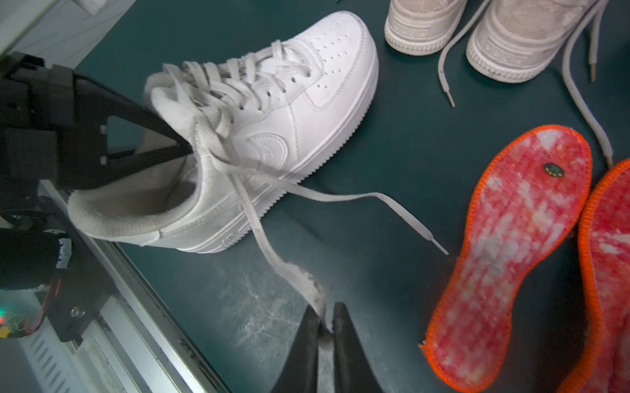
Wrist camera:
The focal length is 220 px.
What distance along the pointing axis separates the jaws from the inner insole at (511, 238)? 9.2 centimetres.
